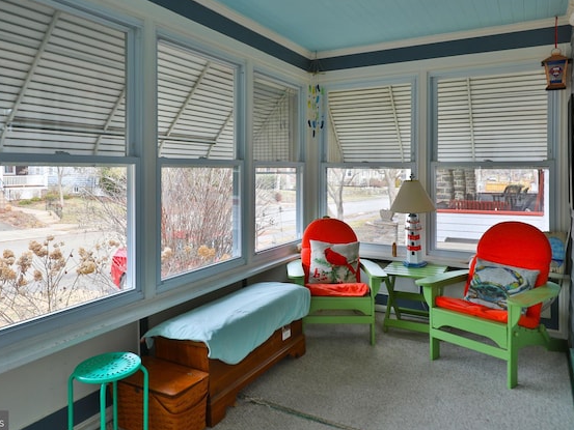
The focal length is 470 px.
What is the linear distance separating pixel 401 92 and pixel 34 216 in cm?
340

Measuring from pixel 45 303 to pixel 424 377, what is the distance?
2377mm

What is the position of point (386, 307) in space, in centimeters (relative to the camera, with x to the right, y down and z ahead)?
(89, 83, 428)

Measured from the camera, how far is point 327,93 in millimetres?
4791

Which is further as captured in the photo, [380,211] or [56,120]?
[380,211]

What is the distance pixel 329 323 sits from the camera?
3.86 m

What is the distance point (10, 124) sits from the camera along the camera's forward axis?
2.10m

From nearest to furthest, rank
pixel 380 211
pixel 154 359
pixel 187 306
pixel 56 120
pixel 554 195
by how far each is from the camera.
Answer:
pixel 56 120 < pixel 154 359 < pixel 187 306 < pixel 554 195 < pixel 380 211

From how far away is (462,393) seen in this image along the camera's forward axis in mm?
2965

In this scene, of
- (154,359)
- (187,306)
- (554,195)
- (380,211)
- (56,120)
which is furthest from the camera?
(380,211)

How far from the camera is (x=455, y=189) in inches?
169

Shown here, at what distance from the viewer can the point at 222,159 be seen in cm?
358

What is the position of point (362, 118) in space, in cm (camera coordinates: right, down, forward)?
(74, -95, 468)

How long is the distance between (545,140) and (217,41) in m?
2.78

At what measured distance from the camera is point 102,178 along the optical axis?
102 inches

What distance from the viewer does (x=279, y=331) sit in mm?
3305

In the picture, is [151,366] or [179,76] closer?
[151,366]

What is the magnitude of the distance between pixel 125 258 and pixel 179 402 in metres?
0.90

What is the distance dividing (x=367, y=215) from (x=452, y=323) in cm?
157

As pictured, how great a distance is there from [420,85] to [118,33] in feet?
8.96

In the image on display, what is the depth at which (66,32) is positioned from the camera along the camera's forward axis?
2.34 meters

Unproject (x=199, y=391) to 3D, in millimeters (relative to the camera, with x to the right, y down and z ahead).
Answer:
(-464, 938, 2494)

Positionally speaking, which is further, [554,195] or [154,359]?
[554,195]
